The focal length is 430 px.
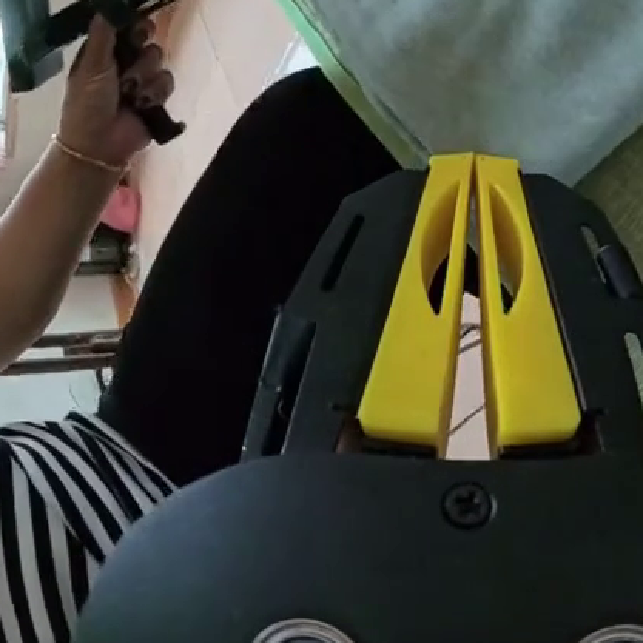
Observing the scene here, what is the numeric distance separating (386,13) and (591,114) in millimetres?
152

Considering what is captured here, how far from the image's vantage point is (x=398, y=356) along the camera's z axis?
0.075 m

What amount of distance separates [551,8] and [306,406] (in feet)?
0.681

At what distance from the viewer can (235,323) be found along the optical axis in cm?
33.5

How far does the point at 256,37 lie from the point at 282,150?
1.937m

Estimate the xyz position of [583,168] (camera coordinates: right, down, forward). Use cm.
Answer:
(11.3, -6.3, 15.8)

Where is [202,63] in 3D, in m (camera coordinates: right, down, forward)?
(-0.790, -1.404, 2.281)

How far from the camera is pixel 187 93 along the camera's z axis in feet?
8.052

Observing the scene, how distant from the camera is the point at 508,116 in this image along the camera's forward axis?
17.9 centimetres

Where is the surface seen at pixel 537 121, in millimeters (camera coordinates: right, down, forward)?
(98, -90, 168)

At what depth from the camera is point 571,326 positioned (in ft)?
0.227

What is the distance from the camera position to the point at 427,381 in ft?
0.235

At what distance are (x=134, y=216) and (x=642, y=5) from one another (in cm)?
346.9

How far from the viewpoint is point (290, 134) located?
0.296m

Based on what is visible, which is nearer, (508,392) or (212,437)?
(508,392)

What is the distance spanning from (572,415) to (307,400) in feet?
0.138

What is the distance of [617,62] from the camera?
0.133m

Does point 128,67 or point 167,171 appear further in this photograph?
point 167,171

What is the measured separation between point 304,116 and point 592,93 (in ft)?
0.668

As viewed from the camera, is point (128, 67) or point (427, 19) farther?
point (128, 67)

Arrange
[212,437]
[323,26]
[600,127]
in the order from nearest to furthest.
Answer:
[600,127], [323,26], [212,437]

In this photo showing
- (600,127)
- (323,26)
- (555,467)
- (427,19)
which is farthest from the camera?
(323,26)

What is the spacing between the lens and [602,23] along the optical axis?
0.133 m
